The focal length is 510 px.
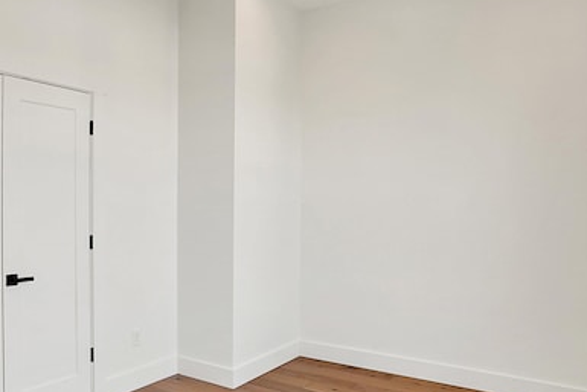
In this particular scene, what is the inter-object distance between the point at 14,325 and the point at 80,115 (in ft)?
4.69

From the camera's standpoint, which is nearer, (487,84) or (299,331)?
(487,84)

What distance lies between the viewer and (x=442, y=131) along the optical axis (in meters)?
4.21

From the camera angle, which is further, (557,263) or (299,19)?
(299,19)

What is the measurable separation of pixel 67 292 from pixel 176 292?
107cm

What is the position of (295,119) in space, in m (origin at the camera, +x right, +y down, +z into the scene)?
(0.00, -0.71, 4.75)

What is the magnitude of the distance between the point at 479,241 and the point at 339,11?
2.31 metres

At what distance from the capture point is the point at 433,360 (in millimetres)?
4231

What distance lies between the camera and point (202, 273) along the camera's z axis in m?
4.07

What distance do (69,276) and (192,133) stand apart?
1.51 m

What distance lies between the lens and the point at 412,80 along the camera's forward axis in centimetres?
432

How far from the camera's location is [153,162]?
3.95 m

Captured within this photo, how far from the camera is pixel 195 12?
412 cm

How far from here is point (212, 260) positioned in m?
4.02

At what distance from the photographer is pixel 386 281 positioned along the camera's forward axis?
4.41m

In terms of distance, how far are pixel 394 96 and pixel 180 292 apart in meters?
2.43

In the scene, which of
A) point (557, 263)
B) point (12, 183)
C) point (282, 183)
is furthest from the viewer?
point (282, 183)

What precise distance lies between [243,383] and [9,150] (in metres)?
2.43

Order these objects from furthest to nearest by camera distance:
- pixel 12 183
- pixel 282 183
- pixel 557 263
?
pixel 282 183 → pixel 557 263 → pixel 12 183

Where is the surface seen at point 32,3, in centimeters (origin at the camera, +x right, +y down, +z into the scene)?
(-165, -122, 303)

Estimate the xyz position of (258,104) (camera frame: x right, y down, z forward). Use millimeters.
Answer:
(-302, -758, 4197)

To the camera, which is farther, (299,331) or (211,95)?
(299,331)

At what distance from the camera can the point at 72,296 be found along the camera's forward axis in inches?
130
